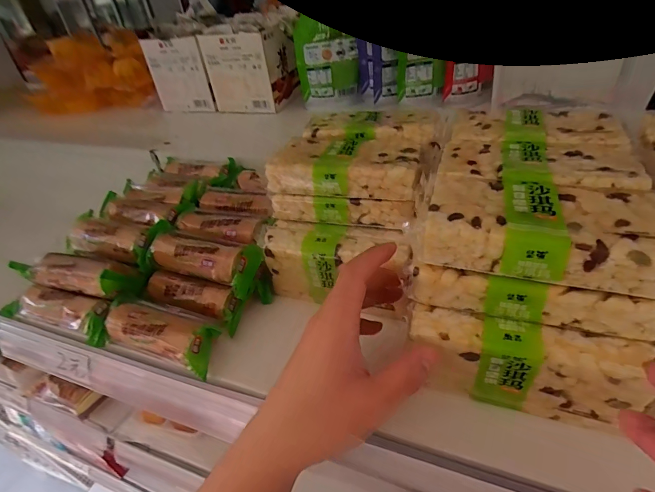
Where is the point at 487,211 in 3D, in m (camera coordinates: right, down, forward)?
(0.111, -0.024, 0.247)

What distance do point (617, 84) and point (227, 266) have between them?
59.8 centimetres

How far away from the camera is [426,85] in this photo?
0.609m

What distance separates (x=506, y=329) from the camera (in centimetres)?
24.2

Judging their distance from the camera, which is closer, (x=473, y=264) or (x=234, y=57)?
(x=473, y=264)

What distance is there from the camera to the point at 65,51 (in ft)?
2.843

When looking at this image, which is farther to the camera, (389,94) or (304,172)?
(389,94)

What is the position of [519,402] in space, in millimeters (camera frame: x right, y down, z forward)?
(142, 116, 264)

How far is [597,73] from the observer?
1.695 feet

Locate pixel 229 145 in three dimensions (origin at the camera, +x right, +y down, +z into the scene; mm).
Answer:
(-214, -220, 782)

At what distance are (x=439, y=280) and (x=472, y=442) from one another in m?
0.145

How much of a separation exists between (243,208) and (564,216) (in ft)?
1.086

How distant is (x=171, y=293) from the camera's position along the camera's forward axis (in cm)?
38.7

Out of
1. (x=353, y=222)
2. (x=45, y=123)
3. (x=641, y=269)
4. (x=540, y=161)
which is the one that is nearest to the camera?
(x=641, y=269)

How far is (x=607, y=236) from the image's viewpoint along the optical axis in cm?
21.3

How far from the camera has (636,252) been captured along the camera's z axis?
0.661ft

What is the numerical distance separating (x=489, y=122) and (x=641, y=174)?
15.4cm

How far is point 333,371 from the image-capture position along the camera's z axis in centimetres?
21.9

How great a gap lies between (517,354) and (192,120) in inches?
30.53

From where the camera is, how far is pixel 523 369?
23.8 centimetres

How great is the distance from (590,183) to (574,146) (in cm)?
7.3

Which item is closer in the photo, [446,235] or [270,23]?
[446,235]

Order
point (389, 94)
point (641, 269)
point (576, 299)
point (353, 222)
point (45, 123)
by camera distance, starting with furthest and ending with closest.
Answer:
point (45, 123) → point (389, 94) → point (353, 222) → point (576, 299) → point (641, 269)
